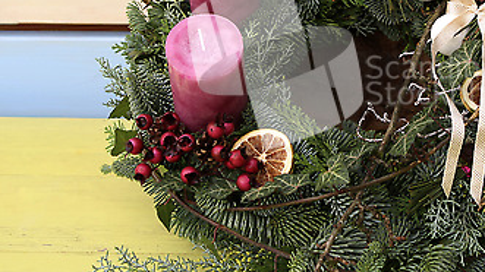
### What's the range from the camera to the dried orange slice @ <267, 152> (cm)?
Somewhere near 94.5 cm.

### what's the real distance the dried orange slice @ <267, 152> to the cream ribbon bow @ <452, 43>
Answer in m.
0.176 m or so.

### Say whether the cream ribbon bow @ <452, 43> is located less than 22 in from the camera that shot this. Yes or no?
no

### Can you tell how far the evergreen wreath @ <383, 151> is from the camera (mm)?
Approximately 952 mm.

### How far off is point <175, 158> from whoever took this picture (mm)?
That's 936 mm.

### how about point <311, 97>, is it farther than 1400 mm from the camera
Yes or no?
no

